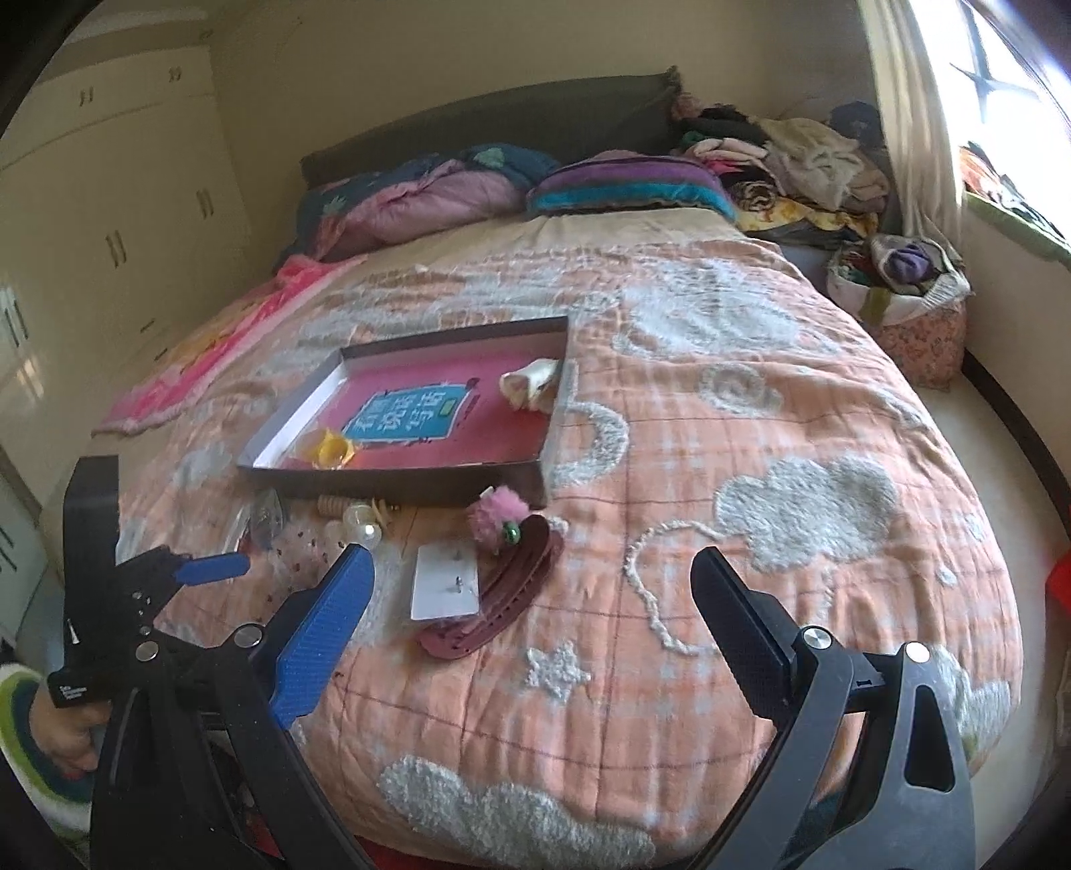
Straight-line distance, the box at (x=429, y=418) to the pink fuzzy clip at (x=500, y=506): 0.161 m.
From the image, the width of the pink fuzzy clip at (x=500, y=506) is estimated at 0.038 m.
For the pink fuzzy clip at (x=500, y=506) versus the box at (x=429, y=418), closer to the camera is the pink fuzzy clip.
